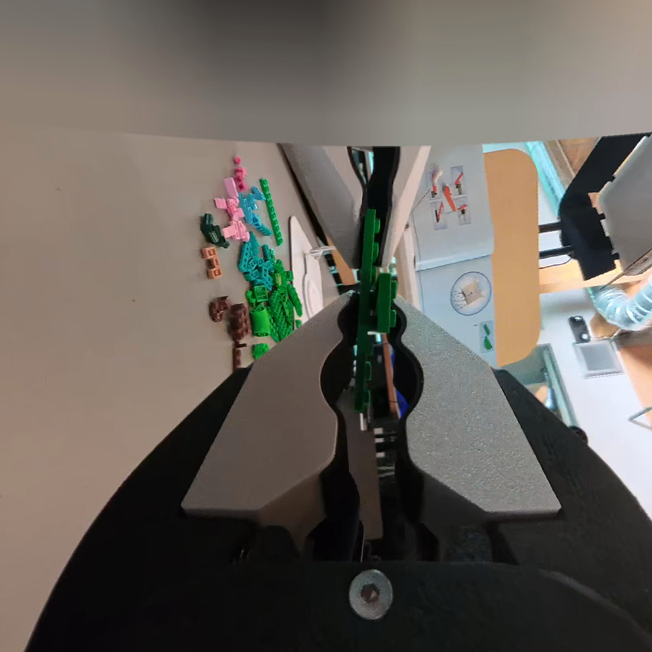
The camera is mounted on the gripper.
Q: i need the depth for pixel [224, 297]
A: Measured from the camera, pixel [224, 297] is 32.3 cm away.
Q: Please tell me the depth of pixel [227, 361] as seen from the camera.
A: Pixel [227, 361] appears at a camera distance of 32.4 cm.
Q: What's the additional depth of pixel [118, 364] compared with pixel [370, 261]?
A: Behind pixel [370, 261], at a greater camera distance, sits pixel [118, 364], by 9.1 cm.
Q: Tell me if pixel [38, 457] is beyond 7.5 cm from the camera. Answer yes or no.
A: yes
